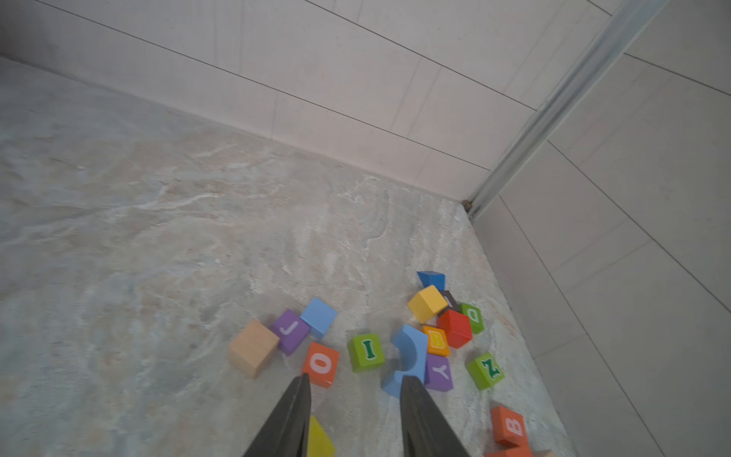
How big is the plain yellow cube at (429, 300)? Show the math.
True size ≈ 4.2 cm
Edge pixels: (413, 313), (440, 293)
Size in pixels = √((440 - 413)² + (313 - 293)²) = 34 px
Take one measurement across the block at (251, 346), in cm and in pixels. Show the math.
True size ≈ 3.3 cm
Edge pixels: (237, 335), (268, 360)
Size in pixels = √((268 - 237)² + (360 - 335)²) = 40 px
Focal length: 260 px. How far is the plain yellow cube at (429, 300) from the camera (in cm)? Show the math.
Depth = focal length · true size / size in pixels = 260 · 4.2 / 34 = 32.1 cm
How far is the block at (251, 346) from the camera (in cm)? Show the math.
Depth = focal length · true size / size in pixels = 260 · 3.3 / 40 = 21.4 cm
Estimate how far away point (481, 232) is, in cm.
59.4
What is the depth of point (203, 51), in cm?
41.5
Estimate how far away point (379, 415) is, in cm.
24.4
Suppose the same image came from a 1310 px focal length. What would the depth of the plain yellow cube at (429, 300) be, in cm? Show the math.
Depth = focal length · true size / size in pixels = 1310 · 4.2 / 34 = 161.8 cm
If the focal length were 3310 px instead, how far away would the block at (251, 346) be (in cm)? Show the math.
Depth = focal length · true size / size in pixels = 3310 · 3.3 / 40 = 273.1 cm
